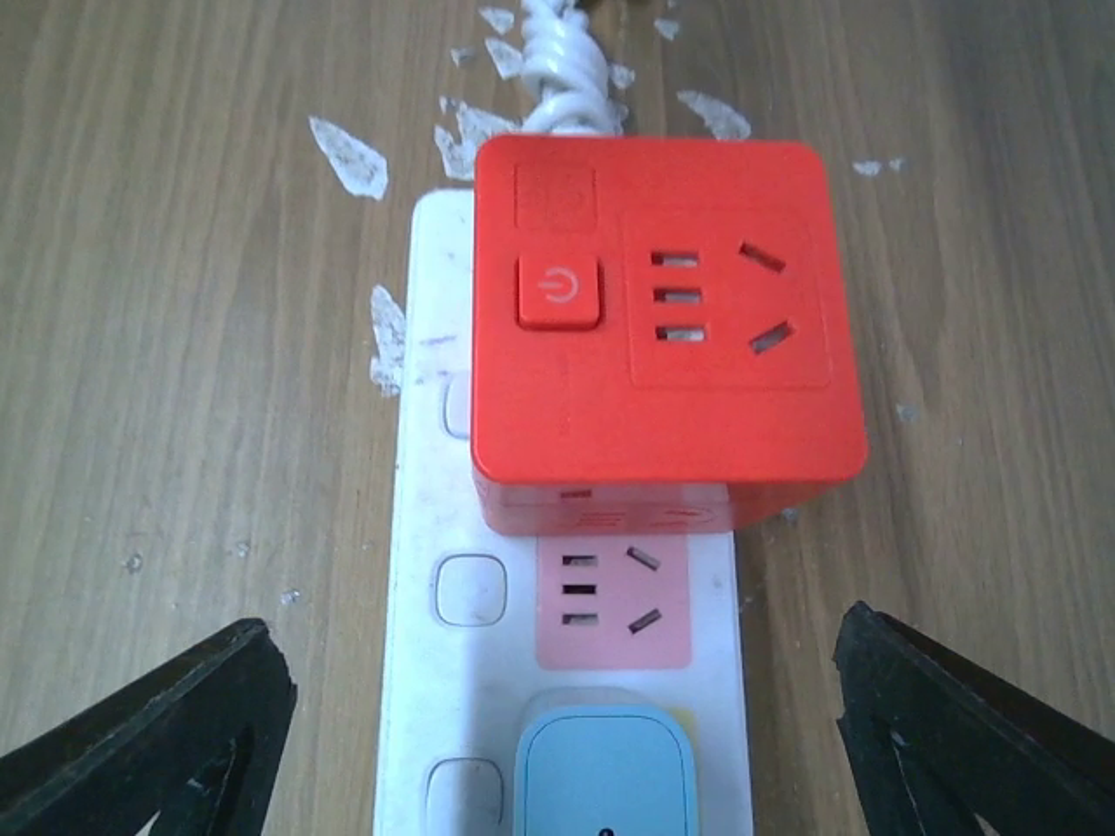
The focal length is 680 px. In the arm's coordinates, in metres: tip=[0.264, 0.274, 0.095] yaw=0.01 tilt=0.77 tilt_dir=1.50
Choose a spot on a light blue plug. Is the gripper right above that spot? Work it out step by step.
Light blue plug: at (601, 770)
Going straight down, the gripper lands at: (545, 650)
Error right in the image ≈ 0.006 m
Error up in the image ≈ -0.017 m
Image right, in the arm's axes = (cos(yaw), sin(yaw)) = (cos(0.01), sin(0.01)) = (1.000, 0.010)
Image up, in the arm's axes = (-sin(yaw), cos(yaw)) = (-0.010, 1.000)
Move = error right × image right + error up × image up = 0.006 × (1.000, 0.010) + (-0.017) × (-0.010, 1.000) = (0.006, -0.017) m
New position = tip + move = (0.264, 0.274) + (0.006, -0.017) = (0.270, 0.257) m
Length of the move = √(0.006² + (-0.017)²) = 0.018 m
Lined up (within 0.02 m)? 0.018 < 0.02, so yes
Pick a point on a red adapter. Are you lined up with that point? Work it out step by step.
Red adapter: at (668, 387)
Going straight down, the gripper lands at: (545, 650)
Error right in the image ≈ 0.015 m
Error up in the image ≈ 0.038 m
Image right, in the arm's axes = (cos(yaw), sin(yaw)) = (cos(0.01), sin(0.01)) = (1.000, 0.010)
Image up, in the arm's axes = (-sin(yaw), cos(yaw)) = (-0.010, 1.000)
Move = error right × image right + error up × image up = 0.015 × (1.000, 0.010) + 0.038 × (-0.010, 1.000) = (0.015, 0.038) m
New position = tip + move = (0.264, 0.274) + (0.015, 0.038) = (0.279, 0.312) m
Length of the move = √(0.015² + 0.038²) = 0.041 m
Lined up (within 0.02 m)? 0.041 ≥ 0.02, so no
